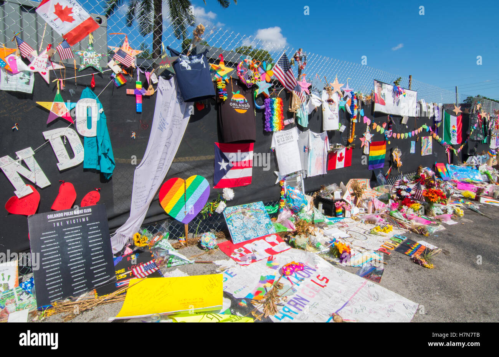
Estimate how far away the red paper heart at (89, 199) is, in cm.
313.1
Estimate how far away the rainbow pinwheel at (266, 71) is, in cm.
428.9
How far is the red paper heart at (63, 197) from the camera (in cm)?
296.7
